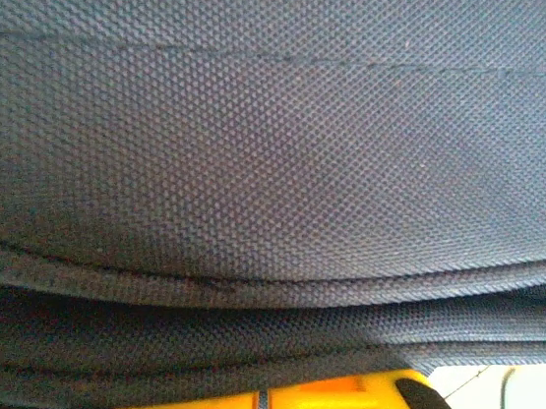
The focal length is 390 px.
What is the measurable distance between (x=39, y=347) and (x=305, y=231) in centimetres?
4.6

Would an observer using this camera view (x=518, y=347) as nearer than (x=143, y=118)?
No

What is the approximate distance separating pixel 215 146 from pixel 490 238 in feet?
0.167

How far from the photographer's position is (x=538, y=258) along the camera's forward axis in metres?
0.072

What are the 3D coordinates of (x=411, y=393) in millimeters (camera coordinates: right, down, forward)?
(22, 30, 62)

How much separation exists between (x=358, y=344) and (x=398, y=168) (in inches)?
1.19

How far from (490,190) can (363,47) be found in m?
0.034

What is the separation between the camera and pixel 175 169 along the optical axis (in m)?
0.057

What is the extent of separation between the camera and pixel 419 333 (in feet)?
0.228

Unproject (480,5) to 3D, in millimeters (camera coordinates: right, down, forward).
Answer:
(35, -33, 65)

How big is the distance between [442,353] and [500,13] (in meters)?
0.060

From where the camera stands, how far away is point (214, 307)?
0.201 feet

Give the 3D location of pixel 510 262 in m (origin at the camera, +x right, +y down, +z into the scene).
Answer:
(0.042, 0.010, 0.071)

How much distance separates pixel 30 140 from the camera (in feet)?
0.173

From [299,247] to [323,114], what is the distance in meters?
0.021

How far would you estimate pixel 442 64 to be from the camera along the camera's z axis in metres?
0.064

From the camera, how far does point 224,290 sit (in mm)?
60

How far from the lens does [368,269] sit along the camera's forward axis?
0.214 feet

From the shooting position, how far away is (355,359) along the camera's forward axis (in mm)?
66
